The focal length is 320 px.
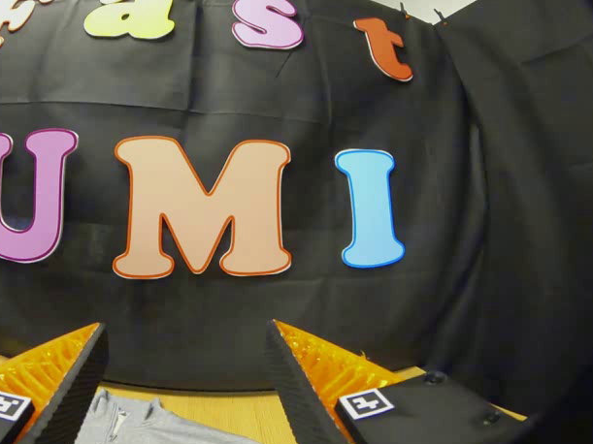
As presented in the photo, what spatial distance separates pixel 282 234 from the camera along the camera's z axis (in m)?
0.668

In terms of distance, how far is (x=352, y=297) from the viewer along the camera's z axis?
69.2 centimetres

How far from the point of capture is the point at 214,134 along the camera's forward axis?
633mm

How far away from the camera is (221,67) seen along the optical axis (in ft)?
2.189

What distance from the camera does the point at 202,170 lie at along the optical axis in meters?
0.614

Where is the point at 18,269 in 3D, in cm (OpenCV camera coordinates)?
(-54.3, 13.3, 44.0)

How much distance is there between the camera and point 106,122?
528mm

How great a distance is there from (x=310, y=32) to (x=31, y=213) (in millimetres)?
935

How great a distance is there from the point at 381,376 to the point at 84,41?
2.843 ft

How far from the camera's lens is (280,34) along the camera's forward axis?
75.3 centimetres

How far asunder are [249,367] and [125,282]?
0.345 metres

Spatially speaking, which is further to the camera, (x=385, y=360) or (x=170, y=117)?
(x=385, y=360)

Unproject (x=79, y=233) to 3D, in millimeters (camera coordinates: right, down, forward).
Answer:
(-424, 35, 509)

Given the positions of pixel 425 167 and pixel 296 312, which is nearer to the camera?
pixel 296 312

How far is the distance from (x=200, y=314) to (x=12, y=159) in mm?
545

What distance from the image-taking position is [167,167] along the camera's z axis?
580 millimetres

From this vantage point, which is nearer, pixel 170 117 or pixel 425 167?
pixel 170 117

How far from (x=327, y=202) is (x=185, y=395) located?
58.8 centimetres

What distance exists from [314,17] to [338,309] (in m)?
0.953

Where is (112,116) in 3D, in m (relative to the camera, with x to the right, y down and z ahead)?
(-0.376, -0.254, 0.535)

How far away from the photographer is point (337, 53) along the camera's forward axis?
80.7 cm
